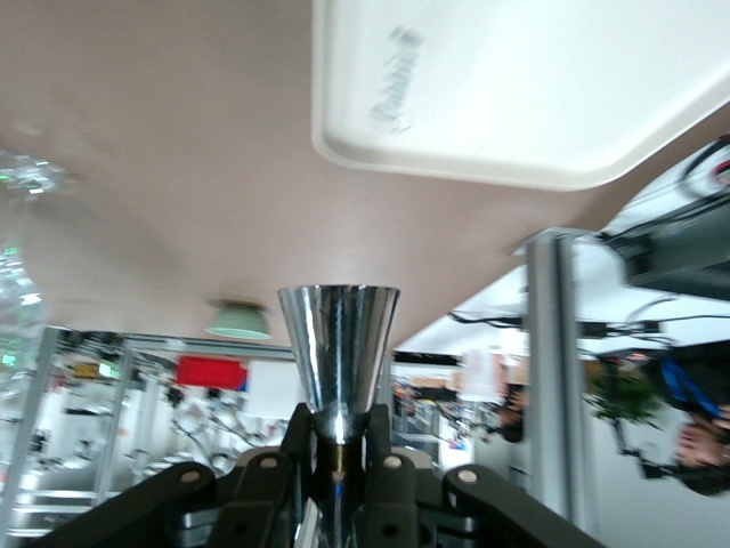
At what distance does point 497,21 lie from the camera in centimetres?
21.2

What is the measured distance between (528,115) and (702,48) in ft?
0.291

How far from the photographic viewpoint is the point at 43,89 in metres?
0.285

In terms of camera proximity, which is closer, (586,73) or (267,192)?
(586,73)

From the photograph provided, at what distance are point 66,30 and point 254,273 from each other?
1.515 feet

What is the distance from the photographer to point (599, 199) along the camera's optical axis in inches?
15.03

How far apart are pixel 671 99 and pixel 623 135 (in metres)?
0.037

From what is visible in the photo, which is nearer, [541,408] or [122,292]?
[541,408]

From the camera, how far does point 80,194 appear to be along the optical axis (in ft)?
1.434

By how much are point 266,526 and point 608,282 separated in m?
0.641

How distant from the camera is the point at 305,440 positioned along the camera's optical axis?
13.5 cm

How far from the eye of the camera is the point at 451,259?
0.563m

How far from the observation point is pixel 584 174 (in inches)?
13.26

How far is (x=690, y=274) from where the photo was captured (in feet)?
1.407

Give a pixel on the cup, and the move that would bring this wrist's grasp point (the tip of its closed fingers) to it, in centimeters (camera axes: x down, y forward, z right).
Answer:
[338,343], offset (-4.4, -3.6, 0.1)

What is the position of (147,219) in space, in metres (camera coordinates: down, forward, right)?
(-0.066, 0.495, -0.249)

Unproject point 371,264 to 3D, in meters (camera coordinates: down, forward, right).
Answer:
(-0.020, 0.606, 0.004)

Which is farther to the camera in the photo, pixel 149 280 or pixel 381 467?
pixel 149 280
